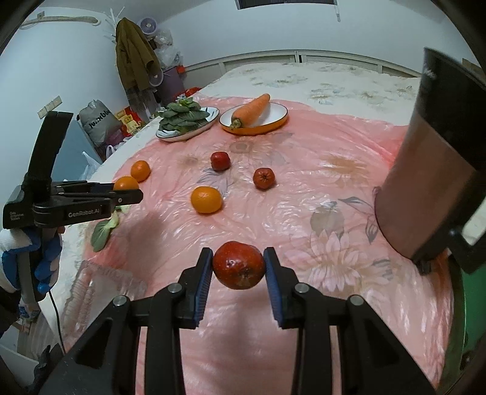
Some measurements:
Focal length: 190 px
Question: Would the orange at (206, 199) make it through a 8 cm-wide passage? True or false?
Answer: true

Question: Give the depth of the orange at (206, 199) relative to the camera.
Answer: 25.4 cm

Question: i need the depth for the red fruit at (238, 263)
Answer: 10.0 cm

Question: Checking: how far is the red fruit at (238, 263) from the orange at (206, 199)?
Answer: 16.4 cm

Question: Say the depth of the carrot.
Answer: 38.3 cm

